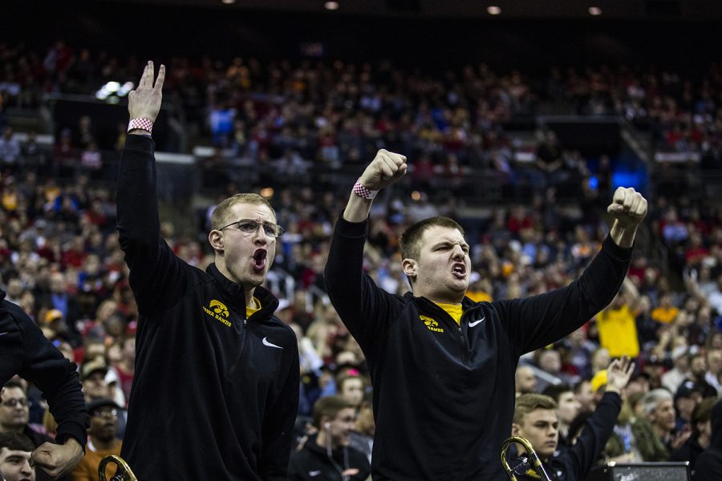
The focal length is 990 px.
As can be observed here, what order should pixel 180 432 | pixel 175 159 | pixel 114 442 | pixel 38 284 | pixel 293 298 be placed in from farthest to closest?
pixel 175 159 → pixel 293 298 → pixel 38 284 → pixel 114 442 → pixel 180 432

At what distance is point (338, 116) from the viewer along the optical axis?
2194cm

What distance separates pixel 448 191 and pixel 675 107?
30.3 feet

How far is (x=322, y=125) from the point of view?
21.3m

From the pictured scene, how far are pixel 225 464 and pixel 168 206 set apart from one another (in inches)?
574

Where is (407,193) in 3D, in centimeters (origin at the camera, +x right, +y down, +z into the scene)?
(87, -88, 1861)

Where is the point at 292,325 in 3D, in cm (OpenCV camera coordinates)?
(-76, 93, 1095)

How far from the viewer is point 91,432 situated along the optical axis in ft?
18.3

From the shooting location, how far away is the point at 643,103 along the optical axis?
25156 millimetres

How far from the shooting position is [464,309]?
13.1 ft

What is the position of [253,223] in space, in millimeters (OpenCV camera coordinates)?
(-406, -65, 3758)

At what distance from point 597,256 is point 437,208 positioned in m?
14.7

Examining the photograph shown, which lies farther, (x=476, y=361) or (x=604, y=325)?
(x=604, y=325)

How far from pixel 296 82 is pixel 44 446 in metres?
21.5

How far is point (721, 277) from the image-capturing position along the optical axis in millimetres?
15586

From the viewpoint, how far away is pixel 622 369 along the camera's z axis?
185 inches

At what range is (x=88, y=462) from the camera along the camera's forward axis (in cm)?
536

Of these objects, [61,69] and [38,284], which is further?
[61,69]

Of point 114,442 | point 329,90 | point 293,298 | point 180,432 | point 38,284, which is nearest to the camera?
point 180,432

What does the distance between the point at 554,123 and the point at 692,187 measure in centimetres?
491

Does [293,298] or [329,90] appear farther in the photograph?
[329,90]

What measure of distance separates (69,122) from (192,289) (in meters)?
17.0

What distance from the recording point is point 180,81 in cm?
2278
